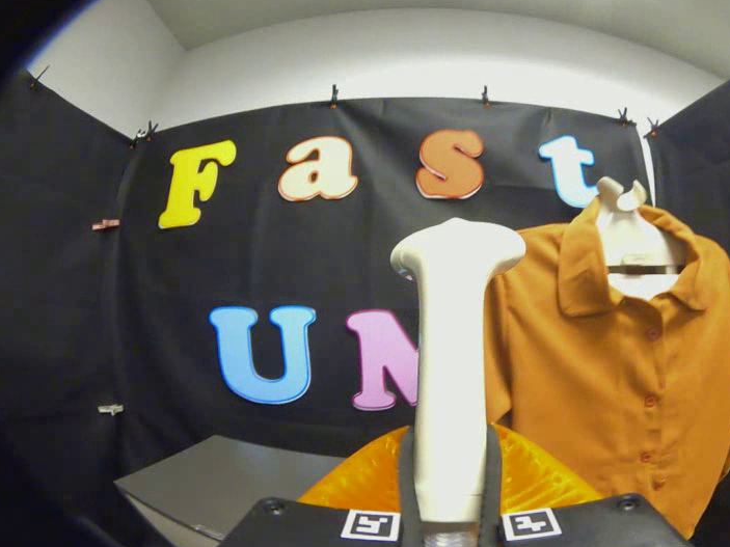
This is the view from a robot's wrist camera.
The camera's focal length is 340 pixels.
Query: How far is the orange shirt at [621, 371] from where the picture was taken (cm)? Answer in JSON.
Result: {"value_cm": 29.1}
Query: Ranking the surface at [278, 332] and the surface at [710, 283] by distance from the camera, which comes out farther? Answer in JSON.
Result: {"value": "surface at [278, 332]"}
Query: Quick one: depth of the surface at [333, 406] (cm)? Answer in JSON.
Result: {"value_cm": 84.5}
